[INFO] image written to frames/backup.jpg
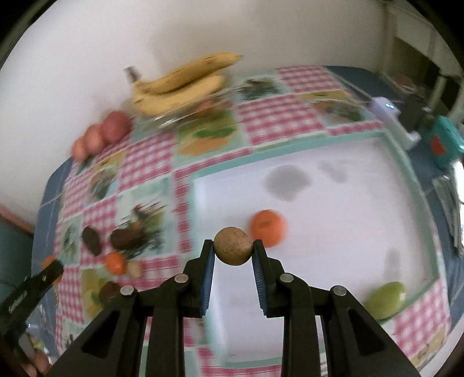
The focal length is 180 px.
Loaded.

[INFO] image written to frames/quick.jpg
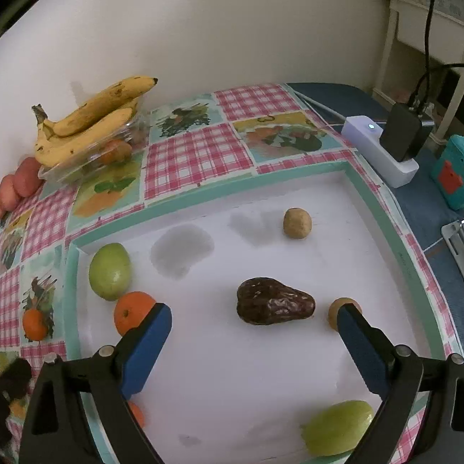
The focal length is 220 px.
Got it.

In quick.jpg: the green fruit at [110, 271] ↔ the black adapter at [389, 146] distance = 31 centimeters
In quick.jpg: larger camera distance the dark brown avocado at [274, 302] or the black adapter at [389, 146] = the black adapter
